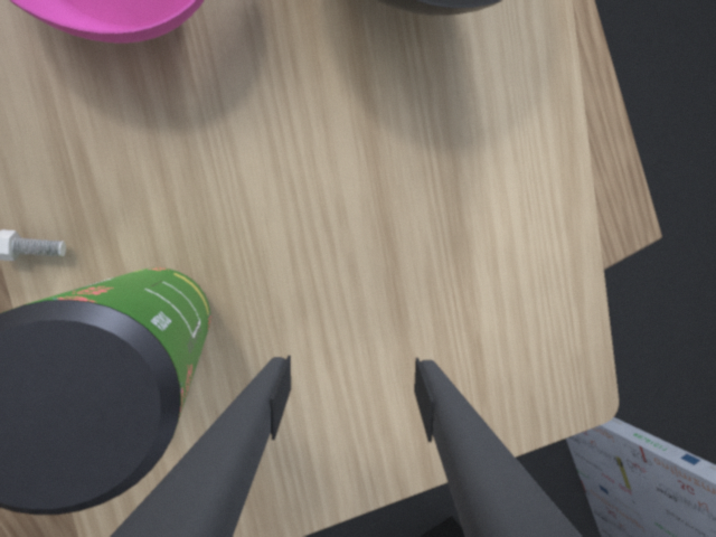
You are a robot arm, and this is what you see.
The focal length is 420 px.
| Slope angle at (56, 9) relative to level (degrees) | 49 deg |
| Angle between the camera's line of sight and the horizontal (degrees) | 74 deg |
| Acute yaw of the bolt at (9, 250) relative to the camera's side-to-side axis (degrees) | 5 deg |
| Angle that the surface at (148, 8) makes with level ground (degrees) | 0 deg |
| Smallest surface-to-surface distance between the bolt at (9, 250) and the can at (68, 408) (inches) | 1.0 inches |
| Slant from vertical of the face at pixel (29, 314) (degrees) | 45 deg |
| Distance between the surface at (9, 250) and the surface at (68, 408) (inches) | 5.6 inches |
